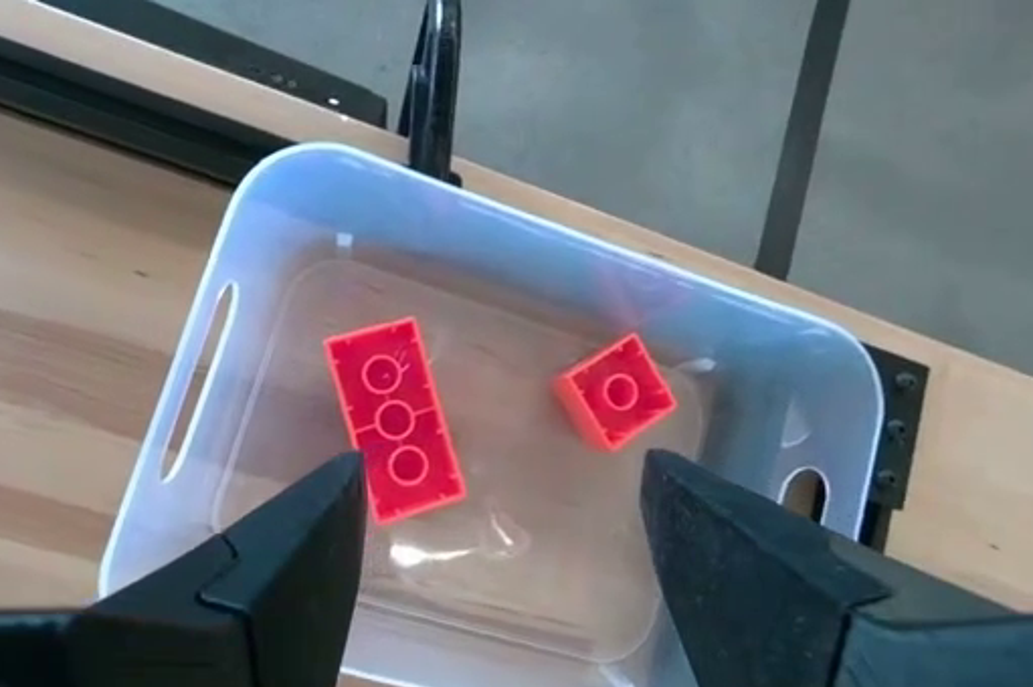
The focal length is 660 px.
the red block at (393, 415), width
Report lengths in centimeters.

3.2 centimetres.

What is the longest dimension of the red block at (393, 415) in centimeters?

6.5 centimetres.

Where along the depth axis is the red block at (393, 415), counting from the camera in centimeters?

22.4 centimetres.

